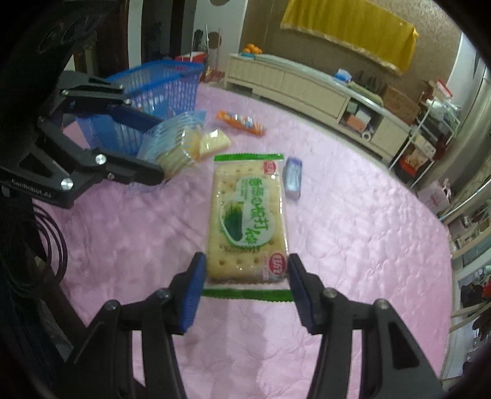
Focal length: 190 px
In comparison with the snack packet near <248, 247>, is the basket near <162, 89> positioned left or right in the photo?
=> Left
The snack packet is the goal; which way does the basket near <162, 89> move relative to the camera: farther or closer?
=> Closer
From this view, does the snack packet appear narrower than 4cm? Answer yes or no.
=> No
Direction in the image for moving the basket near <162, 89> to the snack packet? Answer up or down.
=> Down
